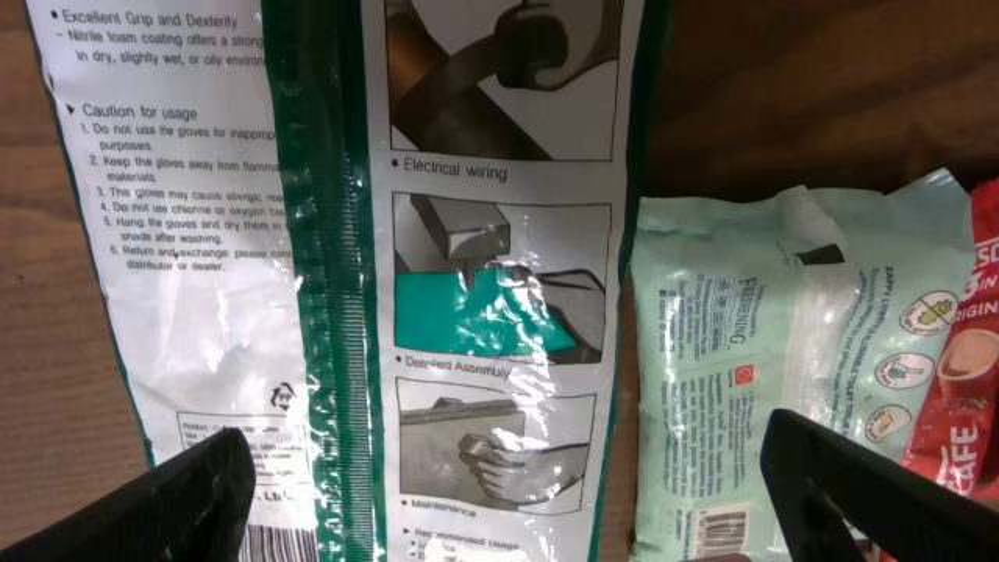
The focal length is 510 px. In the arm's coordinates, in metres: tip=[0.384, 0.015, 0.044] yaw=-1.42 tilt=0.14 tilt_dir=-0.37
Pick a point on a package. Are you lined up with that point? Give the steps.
Package: pixel (796, 272)
Going straight down, the gripper lands at: (486, 380)
Gap right in the picture ≈ 0.075 m
Gap up in the picture ≈ 0.027 m
Picture right, in the arm's axes = (cos(yaw), sin(yaw)) = (cos(-1.42), sin(-1.42)) = (0.150, -0.989)
Picture up, in the arm's axes = (-sin(yaw), cos(yaw)) = (0.989, 0.150)
Move = gap right × picture right + gap up × picture up = 0.075 × (0.150, -0.989) + 0.027 × (0.989, 0.150) = (0.038, -0.070) m
Target = tip + move = (0.384, 0.015) + (0.038, -0.070) = (0.422, -0.055) m
Distance to move = √(0.038² + (-0.070)²) = 0.080 m
Lined up (within 0.02 m)? 0.080 ≥ 0.02, so no
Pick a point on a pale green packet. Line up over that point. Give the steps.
Pale green packet: pixel (743, 275)
Going straight down, the gripper lands at: (486, 380)
Gap right in the picture ≈ 0.063 m
Gap up in the picture ≈ 0.026 m
Picture right, in the arm's axes = (cos(yaw), sin(yaw)) = (cos(-1.42), sin(-1.42)) = (0.150, -0.989)
Picture up, in the arm's axes = (-sin(yaw), cos(yaw)) = (0.989, 0.150)
Move = gap right × picture right + gap up × picture up = 0.063 × (0.150, -0.989) + 0.026 × (0.989, 0.150) = (0.035, -0.058) m
Target = tip + move = (0.384, 0.015) + (0.035, -0.058) = (0.419, -0.043) m
Distance to move = √(0.035² + (-0.058)²) = 0.068 m
Lined up already (within 0.02 m)? 0.068 ≥ 0.02, so no
